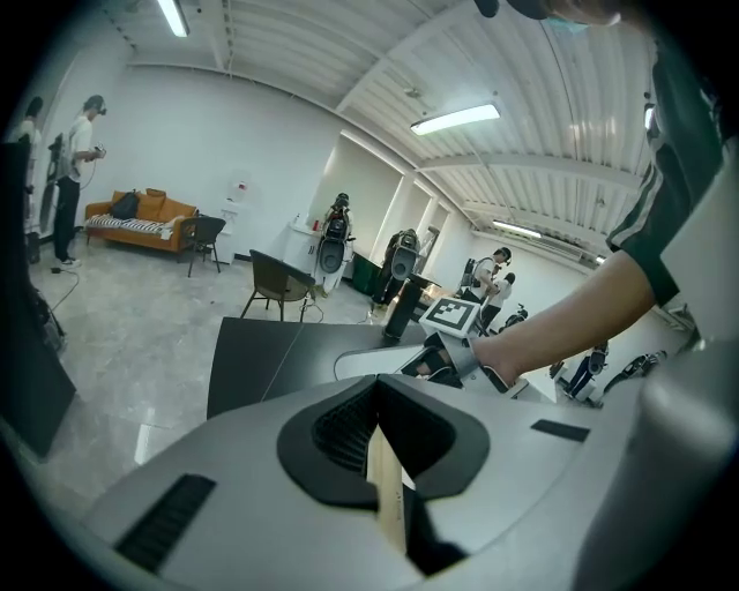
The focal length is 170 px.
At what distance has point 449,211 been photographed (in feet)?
14.079

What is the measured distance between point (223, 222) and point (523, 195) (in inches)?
182.80

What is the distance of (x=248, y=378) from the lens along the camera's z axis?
0.196 meters

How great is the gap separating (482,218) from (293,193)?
4.842 m

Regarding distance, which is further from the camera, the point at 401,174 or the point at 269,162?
the point at 401,174

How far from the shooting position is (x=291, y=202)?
2443 mm

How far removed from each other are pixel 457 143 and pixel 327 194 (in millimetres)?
2285

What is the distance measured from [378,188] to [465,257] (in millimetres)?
3704

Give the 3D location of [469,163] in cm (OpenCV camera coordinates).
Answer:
(154.2, -203.8, 218.1)

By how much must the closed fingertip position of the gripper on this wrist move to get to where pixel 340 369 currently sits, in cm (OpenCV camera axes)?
(-6.5, 8.8, 18.7)

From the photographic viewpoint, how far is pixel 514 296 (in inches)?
157.33

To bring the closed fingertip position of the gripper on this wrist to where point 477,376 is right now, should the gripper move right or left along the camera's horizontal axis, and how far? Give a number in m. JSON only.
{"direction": "right", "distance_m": 0.105}

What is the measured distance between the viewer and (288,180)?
226.6 centimetres

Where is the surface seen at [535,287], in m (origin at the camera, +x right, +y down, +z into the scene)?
(4.263, -0.096, 3.578)

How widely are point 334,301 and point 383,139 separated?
2874 millimetres

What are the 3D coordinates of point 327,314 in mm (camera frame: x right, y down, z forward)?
(-524, 269, 2005)

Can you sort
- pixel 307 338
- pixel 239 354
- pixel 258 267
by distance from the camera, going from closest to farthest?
pixel 239 354 < pixel 307 338 < pixel 258 267

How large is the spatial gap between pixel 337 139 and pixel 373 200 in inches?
51.40

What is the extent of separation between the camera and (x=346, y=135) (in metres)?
2.379

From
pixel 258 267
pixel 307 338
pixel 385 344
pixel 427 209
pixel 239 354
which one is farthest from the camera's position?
pixel 427 209

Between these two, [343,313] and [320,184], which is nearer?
[343,313]

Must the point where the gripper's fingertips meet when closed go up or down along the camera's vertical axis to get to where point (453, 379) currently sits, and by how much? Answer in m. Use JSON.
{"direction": "down", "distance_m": 0.044}

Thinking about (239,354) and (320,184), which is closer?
(239,354)

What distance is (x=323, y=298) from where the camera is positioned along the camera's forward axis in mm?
2359

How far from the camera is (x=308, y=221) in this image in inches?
109.88

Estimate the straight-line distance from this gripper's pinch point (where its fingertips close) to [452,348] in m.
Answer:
0.109

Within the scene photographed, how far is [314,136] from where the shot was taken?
7.003ft
